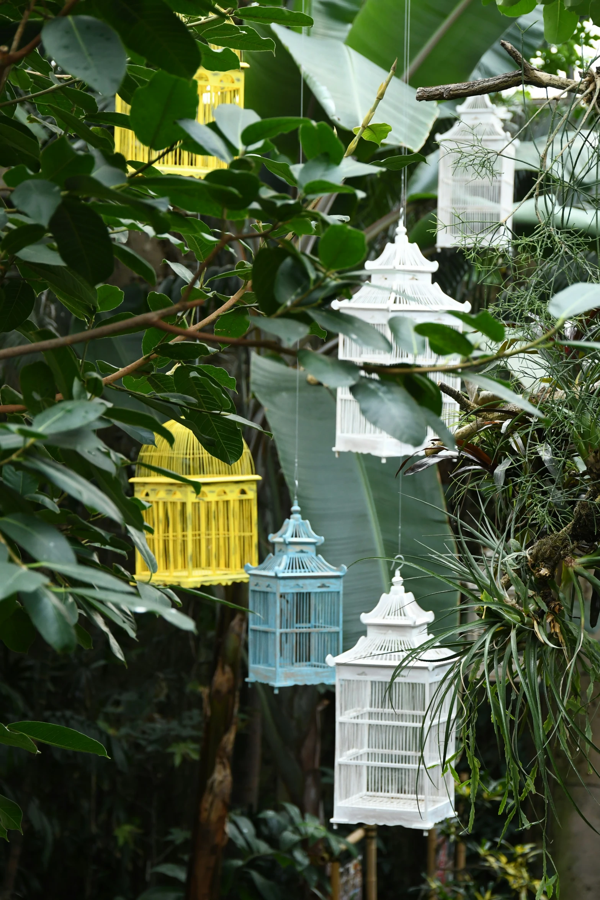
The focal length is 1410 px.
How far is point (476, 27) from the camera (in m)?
3.706
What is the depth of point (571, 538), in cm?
241.1
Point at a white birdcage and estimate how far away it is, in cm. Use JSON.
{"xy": [392, 721], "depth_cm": 317.4}
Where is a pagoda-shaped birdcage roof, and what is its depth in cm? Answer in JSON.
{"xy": [401, 282], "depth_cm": 306.7}
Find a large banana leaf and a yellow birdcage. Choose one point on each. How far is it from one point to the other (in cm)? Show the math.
Large banana leaf: pixel (353, 498), depth: about 375.3 cm
Yellow birdcage: pixel (201, 517), depth: about 356.0 cm
Gap in the image plane: about 39.7 cm
Depth gap = 375.3 - 356.0 = 19.3 cm
Total distance = sqrt(gap in the image plane^2 + depth gap^2) = sqrt(39.7^2 + 19.3^2) = 44.1 cm
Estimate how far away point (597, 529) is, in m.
2.372
